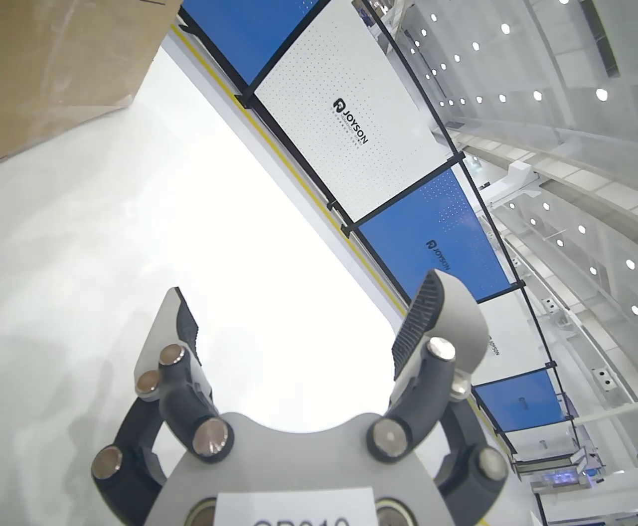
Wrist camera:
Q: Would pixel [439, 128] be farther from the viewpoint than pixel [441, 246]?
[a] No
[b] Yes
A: a
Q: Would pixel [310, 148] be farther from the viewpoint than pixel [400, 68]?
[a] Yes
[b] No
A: a
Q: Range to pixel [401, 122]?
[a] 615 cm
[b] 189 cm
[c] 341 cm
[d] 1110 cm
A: b
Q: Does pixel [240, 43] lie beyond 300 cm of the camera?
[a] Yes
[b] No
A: b
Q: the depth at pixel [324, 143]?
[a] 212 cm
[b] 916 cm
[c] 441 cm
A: a
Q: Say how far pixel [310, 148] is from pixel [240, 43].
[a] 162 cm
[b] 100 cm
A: b
